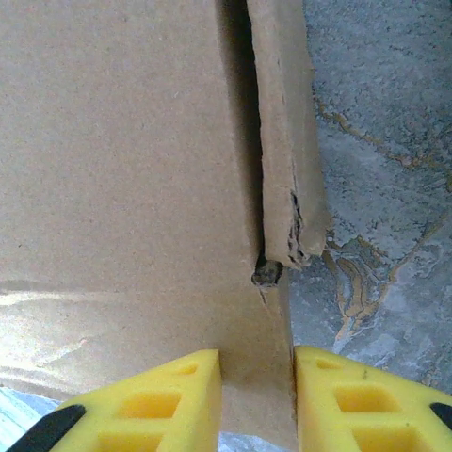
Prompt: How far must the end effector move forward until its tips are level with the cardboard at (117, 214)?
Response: 1.6 centimetres

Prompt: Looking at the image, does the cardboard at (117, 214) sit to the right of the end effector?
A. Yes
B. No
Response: B. No

